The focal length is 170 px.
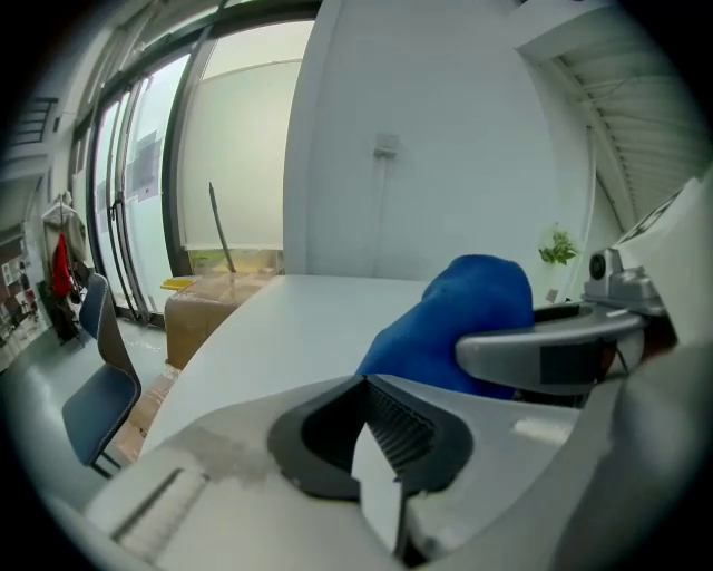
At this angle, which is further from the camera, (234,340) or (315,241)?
(315,241)

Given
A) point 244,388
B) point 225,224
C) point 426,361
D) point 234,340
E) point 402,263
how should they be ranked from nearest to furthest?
1. point 426,361
2. point 244,388
3. point 234,340
4. point 402,263
5. point 225,224

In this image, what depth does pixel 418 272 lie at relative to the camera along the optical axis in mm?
740

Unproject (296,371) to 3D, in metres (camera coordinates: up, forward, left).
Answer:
(-0.111, 0.202, 0.086)

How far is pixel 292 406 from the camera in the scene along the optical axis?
6.3cm

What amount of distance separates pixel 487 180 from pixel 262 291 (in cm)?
101.5

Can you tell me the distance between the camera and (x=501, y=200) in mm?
632

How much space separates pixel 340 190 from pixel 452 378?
0.657 m

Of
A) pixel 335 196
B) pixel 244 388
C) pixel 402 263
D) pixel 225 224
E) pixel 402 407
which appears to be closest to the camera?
pixel 402 407

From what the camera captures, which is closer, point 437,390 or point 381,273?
point 437,390

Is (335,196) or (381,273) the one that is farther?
(381,273)

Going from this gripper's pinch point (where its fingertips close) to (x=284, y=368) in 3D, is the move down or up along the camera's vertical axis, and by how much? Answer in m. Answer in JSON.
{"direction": "down", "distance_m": 0.056}

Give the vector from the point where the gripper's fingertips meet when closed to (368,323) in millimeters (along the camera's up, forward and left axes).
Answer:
(-17, 219, -6)

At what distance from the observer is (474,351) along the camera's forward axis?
80 millimetres

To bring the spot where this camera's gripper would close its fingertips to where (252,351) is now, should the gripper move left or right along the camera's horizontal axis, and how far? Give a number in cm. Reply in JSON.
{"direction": "left", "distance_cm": 17.4}

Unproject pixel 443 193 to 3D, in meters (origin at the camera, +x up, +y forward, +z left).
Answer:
(0.404, 0.614, -0.351)

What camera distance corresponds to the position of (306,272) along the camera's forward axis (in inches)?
26.56

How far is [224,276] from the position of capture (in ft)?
1.970

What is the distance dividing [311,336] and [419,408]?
0.246m

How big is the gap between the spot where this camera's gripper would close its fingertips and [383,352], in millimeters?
12

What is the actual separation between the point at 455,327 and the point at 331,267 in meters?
0.631

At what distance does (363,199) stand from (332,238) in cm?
19.4

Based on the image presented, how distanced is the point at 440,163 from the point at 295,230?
0.649 metres

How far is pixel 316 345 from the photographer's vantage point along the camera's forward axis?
0.846 feet

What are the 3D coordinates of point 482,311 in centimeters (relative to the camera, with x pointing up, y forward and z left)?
(-1.4, 8.8, -7.3)

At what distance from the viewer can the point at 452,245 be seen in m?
0.707

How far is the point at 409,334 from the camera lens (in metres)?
0.100
